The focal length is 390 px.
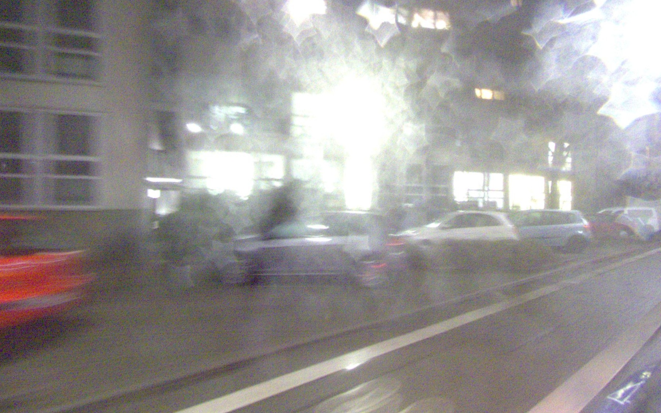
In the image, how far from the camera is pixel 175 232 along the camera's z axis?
1057cm

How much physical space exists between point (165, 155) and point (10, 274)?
16.9 metres

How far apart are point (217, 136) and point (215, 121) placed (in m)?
0.74

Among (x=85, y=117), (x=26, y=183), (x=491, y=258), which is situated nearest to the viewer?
(x=491, y=258)

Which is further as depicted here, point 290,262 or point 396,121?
point 396,121

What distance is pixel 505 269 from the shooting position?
959cm

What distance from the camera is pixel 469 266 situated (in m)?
9.62

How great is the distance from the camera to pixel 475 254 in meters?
10.0

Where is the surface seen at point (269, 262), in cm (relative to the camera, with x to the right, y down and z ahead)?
(-122, 106, 763)

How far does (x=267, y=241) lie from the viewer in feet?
25.3

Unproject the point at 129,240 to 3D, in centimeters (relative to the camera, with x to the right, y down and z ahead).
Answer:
(-768, 125, 1441)

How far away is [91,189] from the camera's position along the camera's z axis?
11626 mm

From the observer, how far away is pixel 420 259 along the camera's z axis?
10192 millimetres

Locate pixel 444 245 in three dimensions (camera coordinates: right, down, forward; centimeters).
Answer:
(299, 99, 1040)

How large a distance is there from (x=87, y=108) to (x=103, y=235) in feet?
12.4

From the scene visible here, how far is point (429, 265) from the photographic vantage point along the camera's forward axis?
9.79 meters

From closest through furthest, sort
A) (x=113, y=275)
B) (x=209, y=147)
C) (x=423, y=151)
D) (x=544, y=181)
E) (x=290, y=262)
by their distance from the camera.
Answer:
(x=290, y=262) → (x=113, y=275) → (x=209, y=147) → (x=423, y=151) → (x=544, y=181)

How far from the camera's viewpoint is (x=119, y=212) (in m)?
12.8

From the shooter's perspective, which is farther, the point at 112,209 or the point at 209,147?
the point at 209,147

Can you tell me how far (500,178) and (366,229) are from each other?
2744cm

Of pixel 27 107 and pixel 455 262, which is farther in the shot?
pixel 27 107

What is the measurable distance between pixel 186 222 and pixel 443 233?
7.74 m

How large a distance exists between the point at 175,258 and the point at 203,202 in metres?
5.13
